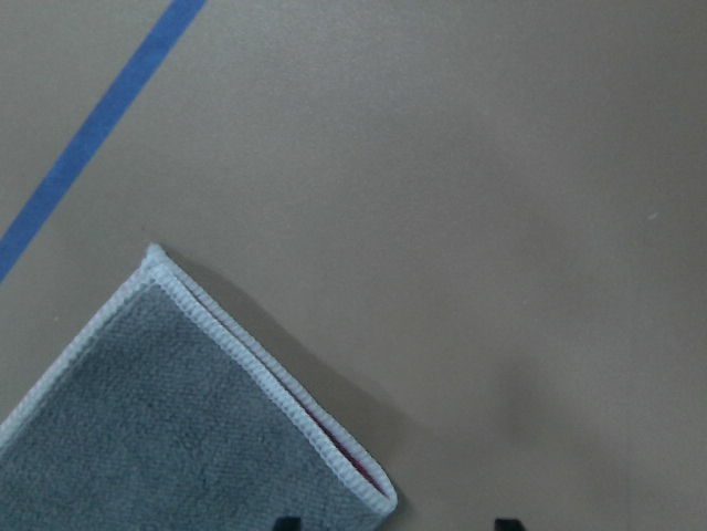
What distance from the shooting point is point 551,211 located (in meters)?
0.16

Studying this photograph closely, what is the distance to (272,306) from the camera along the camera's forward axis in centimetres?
17.8

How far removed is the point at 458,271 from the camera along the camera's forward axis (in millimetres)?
169

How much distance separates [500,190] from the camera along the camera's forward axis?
0.17 meters

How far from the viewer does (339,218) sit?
17.3 centimetres

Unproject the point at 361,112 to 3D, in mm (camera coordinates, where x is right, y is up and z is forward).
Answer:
(3, 50, 170)

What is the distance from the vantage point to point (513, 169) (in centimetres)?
16.5

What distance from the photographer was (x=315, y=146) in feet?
0.57

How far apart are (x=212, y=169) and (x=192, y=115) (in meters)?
0.02

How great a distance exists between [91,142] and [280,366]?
0.11m

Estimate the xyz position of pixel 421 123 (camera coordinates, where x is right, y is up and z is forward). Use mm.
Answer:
(22, 46, 168)

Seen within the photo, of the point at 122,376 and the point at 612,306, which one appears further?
the point at 122,376

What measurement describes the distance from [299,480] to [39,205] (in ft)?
0.45

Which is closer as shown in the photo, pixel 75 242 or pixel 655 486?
pixel 655 486

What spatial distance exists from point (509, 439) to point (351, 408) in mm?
54

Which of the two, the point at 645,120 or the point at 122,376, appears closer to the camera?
the point at 645,120

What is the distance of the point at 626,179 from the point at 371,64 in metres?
0.09

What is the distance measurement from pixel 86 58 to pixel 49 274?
3.15 inches

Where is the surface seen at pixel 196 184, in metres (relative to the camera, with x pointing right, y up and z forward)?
(-0.055, 0.028, 0.179)

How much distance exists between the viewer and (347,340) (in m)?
0.17

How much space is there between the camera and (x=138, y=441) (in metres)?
0.18
